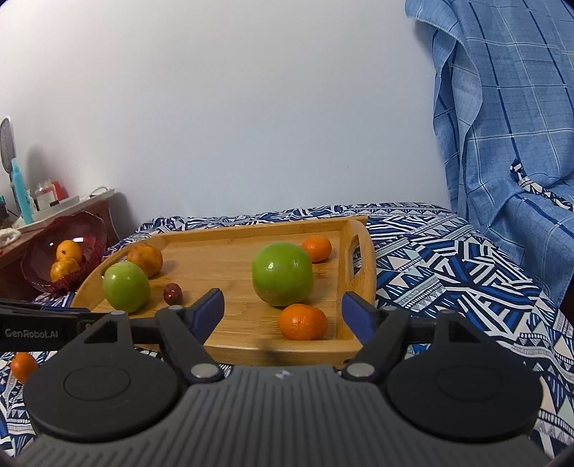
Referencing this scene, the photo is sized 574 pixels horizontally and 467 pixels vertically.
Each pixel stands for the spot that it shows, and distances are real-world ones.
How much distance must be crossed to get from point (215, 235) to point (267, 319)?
0.24 m

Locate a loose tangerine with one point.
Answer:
[22,366]

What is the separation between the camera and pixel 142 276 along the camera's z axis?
0.26 meters

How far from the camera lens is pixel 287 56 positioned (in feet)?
1.77

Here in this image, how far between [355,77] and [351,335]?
0.57m

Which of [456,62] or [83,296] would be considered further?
[456,62]

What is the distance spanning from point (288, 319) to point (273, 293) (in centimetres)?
4.1

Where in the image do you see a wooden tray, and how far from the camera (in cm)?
(222, 247), 39.9 cm

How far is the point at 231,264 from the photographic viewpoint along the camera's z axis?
1.111ft

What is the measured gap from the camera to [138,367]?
0.05 m

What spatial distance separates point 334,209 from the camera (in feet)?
1.85

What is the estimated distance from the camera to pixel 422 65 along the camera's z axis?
0.49m

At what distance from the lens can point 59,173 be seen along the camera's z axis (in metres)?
0.77

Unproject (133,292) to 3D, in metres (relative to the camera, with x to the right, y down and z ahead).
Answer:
(-0.161, 0.068, 0.248)

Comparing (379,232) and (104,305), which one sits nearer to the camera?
(104,305)

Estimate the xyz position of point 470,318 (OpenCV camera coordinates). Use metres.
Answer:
(0.168, 0.081, 0.189)

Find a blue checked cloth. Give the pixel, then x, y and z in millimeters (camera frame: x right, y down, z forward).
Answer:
(502,143), at (457, -179, 400)

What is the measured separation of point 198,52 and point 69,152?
0.63m

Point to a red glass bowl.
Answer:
(89, 226)

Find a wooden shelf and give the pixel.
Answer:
(24, 241)

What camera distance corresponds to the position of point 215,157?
662 mm

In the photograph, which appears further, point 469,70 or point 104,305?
point 469,70
